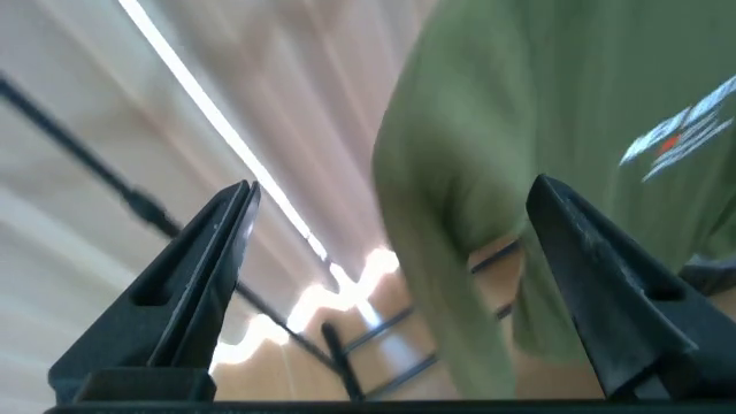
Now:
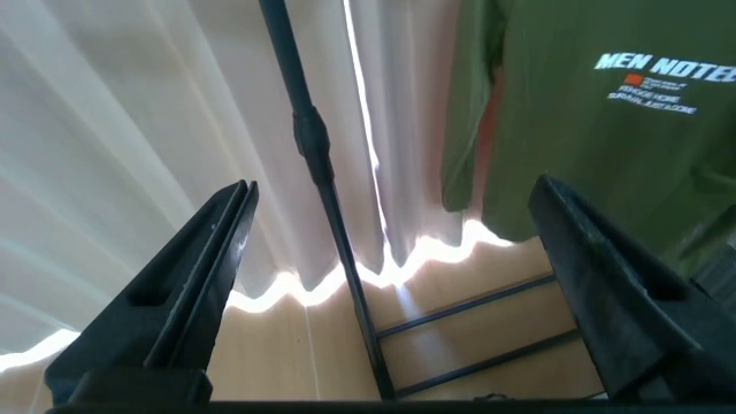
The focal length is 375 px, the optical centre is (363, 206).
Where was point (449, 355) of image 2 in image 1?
[410, 353]
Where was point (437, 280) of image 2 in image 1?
[393, 288]
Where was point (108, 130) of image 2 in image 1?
[58, 227]
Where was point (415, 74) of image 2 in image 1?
[288, 123]
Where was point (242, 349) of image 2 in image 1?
[231, 393]
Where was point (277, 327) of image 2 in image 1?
[260, 366]
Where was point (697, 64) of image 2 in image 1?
moved
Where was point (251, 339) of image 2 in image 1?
[238, 383]
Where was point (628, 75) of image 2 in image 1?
moved
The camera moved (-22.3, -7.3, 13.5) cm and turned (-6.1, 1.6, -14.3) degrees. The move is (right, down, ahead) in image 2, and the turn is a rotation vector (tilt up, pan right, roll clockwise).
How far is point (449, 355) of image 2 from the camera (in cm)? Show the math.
Match in image 1: (410, 353)
Lens distortion: small
Without the rotation = (410, 353) rotated by (6.1, -1.6, 14.3) degrees = (367, 314)
Parallax in x = 367 - 449 = -82 px
Pixels from centre = 367 - 363 = 4 px
Depth = (focal length × move right - pixels from centre × move ahead) / parallax = (375 × (-22.3) - 4 × 13.5) / (-82) = (-8362.5 - 54) / (-82) = -8416.5 / (-82) = 102.6 cm
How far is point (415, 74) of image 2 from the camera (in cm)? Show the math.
Match in image 1: (288, 123)
Lens distortion: small
Without the rotation = (288, 123) rotated by (6.1, -1.6, 14.3) degrees = (303, 62)
Parallax in x = 303 - 415 = -112 px
Pixels from centre = 303 - 363 = -60 px
Depth = (focal length × move right - pixels from centre × move ahead) / parallax = (375 × (-22.3) - (-60) × 13.5) / (-112) = (-8362.5 - (-810)) / (-112) = -7552.5 / (-112) = 67.4 cm
